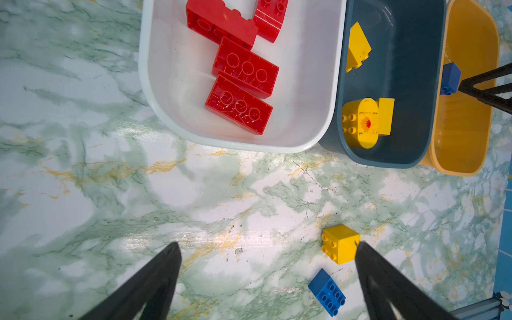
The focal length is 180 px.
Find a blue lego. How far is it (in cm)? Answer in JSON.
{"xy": [322, 286], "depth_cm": 24.8}
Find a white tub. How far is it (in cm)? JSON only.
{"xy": [176, 54], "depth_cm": 17.9}
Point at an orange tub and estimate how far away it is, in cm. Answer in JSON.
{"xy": [456, 155], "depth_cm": 32.7}
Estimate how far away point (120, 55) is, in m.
0.166
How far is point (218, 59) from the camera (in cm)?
18.1
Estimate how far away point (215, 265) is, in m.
0.208
